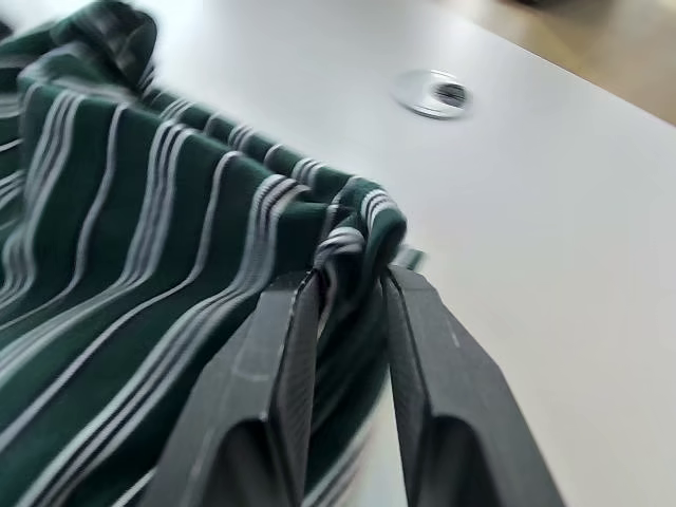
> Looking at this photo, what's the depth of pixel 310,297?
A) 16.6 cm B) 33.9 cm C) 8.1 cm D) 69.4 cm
C) 8.1 cm
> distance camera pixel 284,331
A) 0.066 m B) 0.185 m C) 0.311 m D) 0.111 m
A) 0.066 m
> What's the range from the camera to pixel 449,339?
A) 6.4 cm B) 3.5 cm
A) 6.4 cm
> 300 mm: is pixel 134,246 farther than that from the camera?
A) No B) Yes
A) No
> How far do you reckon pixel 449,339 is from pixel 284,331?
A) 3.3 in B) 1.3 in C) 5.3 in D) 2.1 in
B) 1.3 in
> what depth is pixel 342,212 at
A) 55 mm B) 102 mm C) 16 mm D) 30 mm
B) 102 mm
